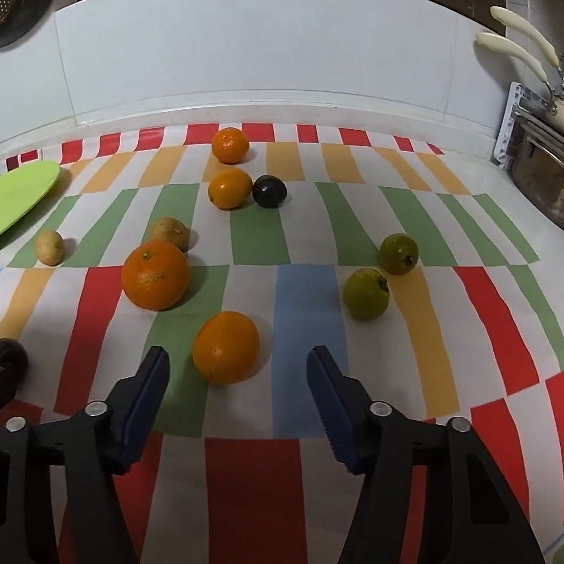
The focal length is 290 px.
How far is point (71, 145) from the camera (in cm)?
36.9
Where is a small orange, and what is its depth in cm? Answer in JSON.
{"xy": [229, 142], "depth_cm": 28.4}
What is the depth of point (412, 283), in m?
0.175
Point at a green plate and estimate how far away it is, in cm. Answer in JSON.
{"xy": [2, 202], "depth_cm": 29.4}
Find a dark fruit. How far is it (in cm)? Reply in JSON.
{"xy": [269, 191], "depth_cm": 22.9}
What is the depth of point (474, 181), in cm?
28.2
